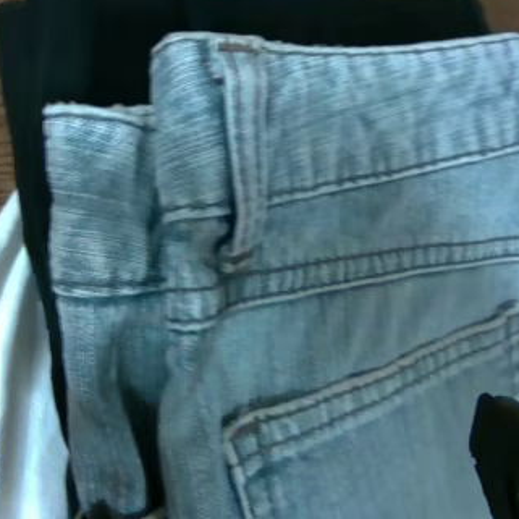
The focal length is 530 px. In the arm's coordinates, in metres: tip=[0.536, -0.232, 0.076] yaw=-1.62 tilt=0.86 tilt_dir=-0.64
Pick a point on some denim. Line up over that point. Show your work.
Denim: pixel (319, 269)
Where the gripper would land: (150, 401)
Gap right in the image ≈ 0.043 m
Gap up in the image ≈ 0.035 m
Image right, in the arm's axes = (cos(yaw), sin(yaw)) = (cos(-1.62), sin(-1.62)) = (-0.049, -0.999)
Image up, in the arm's axes = (-sin(yaw), cos(yaw)) = (0.999, -0.049)
Move = gap right * image right + gap up * image up = 0.043 * (-0.049, -0.999) + 0.035 * (0.999, -0.049) = (0.033, -0.045) m
Goal = tip + move = (0.536, -0.232) + (0.033, -0.045) = (0.569, -0.277) m
Distance to move = sqrt(0.033^2 + (-0.045)^2) = 0.056 m
Already lined up (within 0.02 m)? 0.056 >= 0.02, so no
